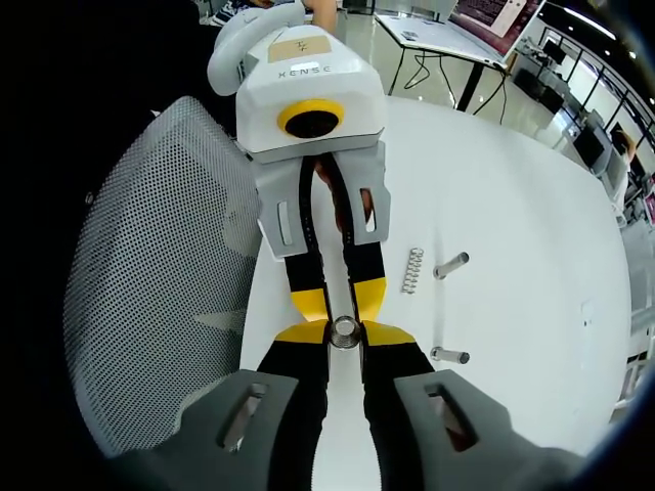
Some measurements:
(1) Tell me which of the pin at [449, 266] and the spring at [345, 330] is more distant from the lens.
Solution: The pin
(2) Straight-line distance, pixel [426, 225] to the spring at [345, 330]?
Solution: Approx. 20.1 cm
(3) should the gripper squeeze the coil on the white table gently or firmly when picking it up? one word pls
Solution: Gently
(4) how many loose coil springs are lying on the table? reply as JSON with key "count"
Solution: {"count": 1}
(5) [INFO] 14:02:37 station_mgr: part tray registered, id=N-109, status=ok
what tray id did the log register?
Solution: The log registered tray id N-109.
(6) Between pixel [337, 383] and the pin at [449, 266], how far is it?
Solution: Approx. 16.8 cm
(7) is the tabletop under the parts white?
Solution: Yes, the tabletop is white.
